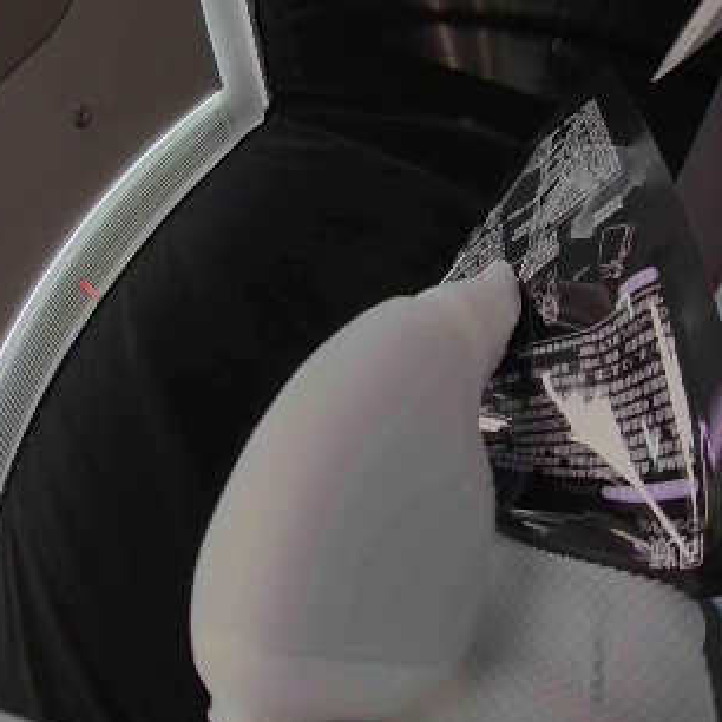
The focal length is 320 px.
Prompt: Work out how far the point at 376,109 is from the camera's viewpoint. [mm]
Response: The point at 376,109 is at a depth of 1214mm.

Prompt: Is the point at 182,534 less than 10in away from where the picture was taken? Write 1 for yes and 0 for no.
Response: 0

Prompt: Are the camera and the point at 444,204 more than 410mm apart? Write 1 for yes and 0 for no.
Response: 1

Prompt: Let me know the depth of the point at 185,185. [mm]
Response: Along the camera's viewing axis, the point at 185,185 is 1210mm out.

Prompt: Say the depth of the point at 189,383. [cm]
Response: The camera sees the point at 189,383 at a depth of 81.8cm.

